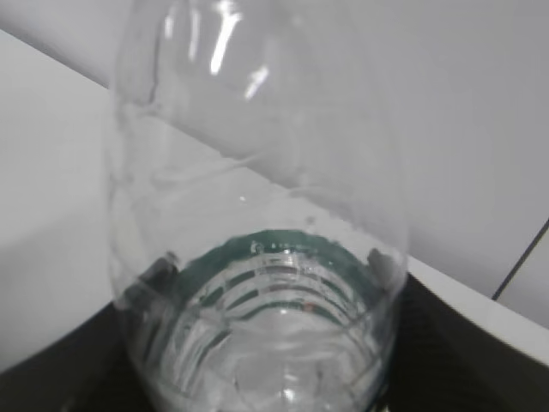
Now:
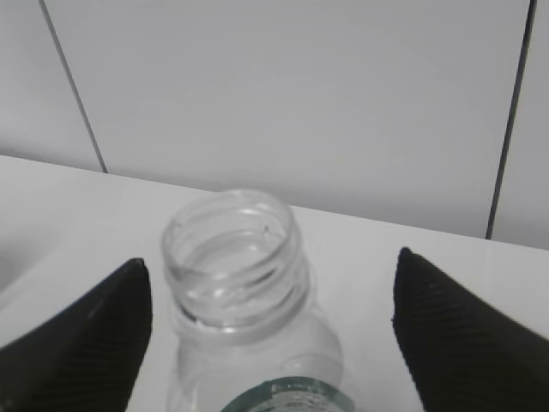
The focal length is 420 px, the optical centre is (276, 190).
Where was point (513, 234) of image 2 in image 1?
[517, 305]
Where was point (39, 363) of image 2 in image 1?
on the gripper
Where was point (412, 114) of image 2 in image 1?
[467, 166]
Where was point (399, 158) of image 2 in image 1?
[438, 201]
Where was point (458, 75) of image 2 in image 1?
[526, 147]
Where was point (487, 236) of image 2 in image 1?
[494, 297]
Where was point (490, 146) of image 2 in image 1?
[529, 220]
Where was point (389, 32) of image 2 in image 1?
[477, 85]
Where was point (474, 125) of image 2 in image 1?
[522, 197]
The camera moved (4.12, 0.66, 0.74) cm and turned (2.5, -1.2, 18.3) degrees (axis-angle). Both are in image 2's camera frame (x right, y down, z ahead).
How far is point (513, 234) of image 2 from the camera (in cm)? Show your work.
Same point in image 1: (517, 305)
Lens distortion: small
With the camera's turn undone = (517, 305) rotated by (-2.5, 1.2, -18.3) degrees = (558, 241)
Shift in x = 558 − 513 = 45 px
Pixels from centre = 558 − 276 = 282 px
Depth = (focal length × move right − pixels from centre × move ahead) / shift = (420 × 4.12 − 282 × 0.74) / 45 = (1730.4 − 208.68) / 45 = 1521.72 / 45 = 33.8 cm
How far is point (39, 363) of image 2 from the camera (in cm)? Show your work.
Same point in image 1: it moves with the camera, so can't triangulate
Depth by eye ≈ 7.0 cm
